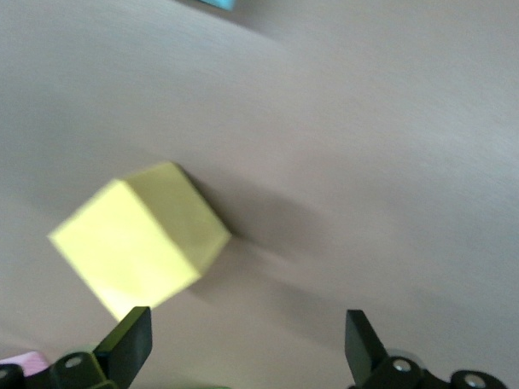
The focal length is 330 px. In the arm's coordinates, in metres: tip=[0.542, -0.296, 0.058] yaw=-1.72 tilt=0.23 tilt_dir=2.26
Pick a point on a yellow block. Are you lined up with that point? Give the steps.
Yellow block: at (140, 236)
Where the gripper would land: (269, 268)
Offset right in the picture ≈ -0.058 m
Offset up in the picture ≈ 0.042 m
Picture right, in the arm's axes = (cos(yaw), sin(yaw)) = (cos(-1.72), sin(-1.72)) = (-0.149, -0.989)
Picture up, in the arm's axes = (-sin(yaw), cos(yaw)) = (0.989, -0.149)
Move = offset right · picture right + offset up · picture up = -0.058 · (-0.149, -0.989) + 0.042 · (0.989, -0.149) = (0.050, 0.051) m
New position = tip + move = (0.542, -0.296) + (0.050, 0.051) = (0.592, -0.245) m
Distance to move = √(0.050² + 0.051²) = 0.071 m
Lined up (within 0.02 m)? 0.071 ≥ 0.02, so no
